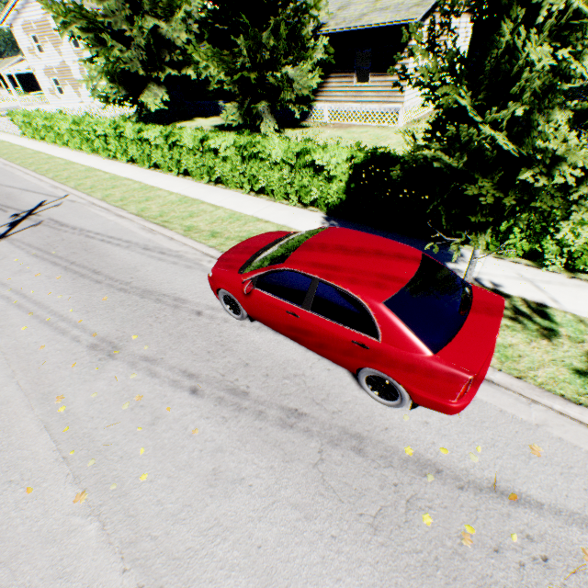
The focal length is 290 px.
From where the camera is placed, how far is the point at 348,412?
4.09 metres

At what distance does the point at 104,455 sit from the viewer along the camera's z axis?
12.8 feet

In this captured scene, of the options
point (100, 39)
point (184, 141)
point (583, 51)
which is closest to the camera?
point (583, 51)

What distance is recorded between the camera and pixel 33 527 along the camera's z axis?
334 cm

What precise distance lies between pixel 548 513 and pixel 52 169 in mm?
21274

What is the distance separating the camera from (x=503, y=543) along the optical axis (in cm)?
293

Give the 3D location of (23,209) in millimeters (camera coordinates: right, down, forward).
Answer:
(-10382, -3226, 11281)

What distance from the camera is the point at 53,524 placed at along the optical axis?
335 centimetres

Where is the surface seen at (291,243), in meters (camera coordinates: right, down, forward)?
(-0.04, -0.87, 4.99)

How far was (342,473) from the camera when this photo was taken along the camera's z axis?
3514mm

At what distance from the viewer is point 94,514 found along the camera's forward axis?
133 inches

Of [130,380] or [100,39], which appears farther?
[100,39]

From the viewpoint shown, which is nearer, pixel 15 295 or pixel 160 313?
pixel 160 313

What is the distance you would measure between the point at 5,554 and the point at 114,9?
2584 cm

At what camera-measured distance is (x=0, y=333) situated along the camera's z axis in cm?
593

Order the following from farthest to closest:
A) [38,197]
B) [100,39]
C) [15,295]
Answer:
1. [100,39]
2. [38,197]
3. [15,295]

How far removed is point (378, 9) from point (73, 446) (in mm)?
20733

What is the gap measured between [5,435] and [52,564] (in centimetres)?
213

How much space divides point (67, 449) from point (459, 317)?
5.46m

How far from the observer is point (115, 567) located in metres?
3.02

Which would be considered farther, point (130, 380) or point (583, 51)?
point (130, 380)

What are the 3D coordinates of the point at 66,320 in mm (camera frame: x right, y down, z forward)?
(-4698, 541, 6074)

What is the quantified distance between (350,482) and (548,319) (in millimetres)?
4302
